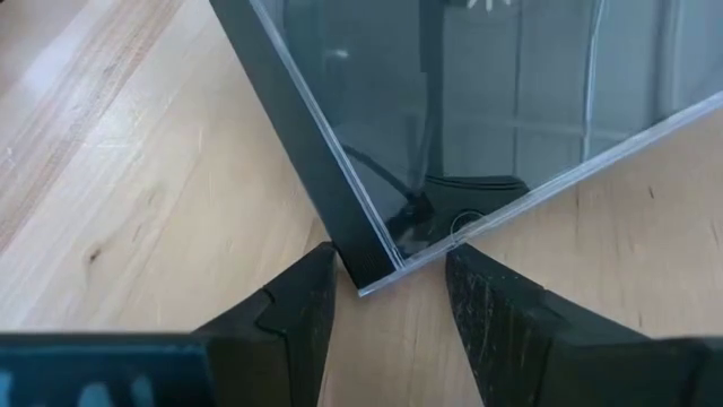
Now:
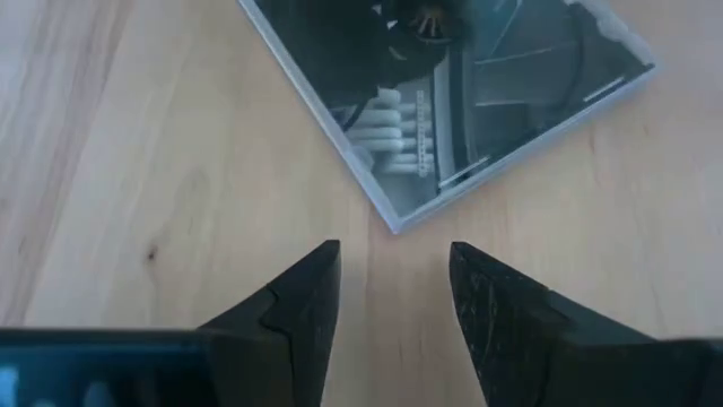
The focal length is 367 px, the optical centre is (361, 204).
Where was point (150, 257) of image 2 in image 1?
[92, 258]
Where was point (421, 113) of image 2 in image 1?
moved
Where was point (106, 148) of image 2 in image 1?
[89, 158]
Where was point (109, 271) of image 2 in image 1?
[51, 268]
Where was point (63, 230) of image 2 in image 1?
[30, 225]
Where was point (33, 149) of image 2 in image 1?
[33, 154]
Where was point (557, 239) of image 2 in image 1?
hidden
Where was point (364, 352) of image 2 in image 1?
hidden
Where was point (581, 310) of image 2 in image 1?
on the gripper
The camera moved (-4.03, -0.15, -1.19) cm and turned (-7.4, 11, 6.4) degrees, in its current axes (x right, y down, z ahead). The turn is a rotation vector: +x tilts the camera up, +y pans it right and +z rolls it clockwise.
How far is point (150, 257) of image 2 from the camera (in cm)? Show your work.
Same point in image 1: (92, 258)
Lens distortion: small
Without the rotation = (92, 258) rotated by (7.4, -11, -6.4) degrees = (-22, 254)
Parallax in x = -22 - 150 = -172 px
Pixels from centre = -22 - 361 = -383 px
Depth = (focal length * move right - pixels from centre * move ahead) / parallax = (367 * (-4.03) - (-383) * (-1.19)) / (-172) = (-1479.01 - 455.77) / (-172) = -1934.78 / (-172) = 11.2 cm
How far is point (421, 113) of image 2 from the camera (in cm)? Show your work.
Same point in image 1: it moved, so can't triangulate
Depth by eye: about 13.5 cm
